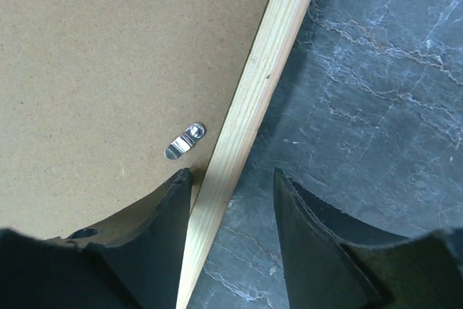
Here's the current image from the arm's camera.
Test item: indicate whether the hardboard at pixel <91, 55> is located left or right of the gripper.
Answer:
left
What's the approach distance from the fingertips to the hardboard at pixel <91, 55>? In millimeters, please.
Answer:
approx. 43mm
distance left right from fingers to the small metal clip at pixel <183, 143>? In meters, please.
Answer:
left: 0.023m
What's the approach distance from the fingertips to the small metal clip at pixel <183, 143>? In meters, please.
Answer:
approx. 0.013m
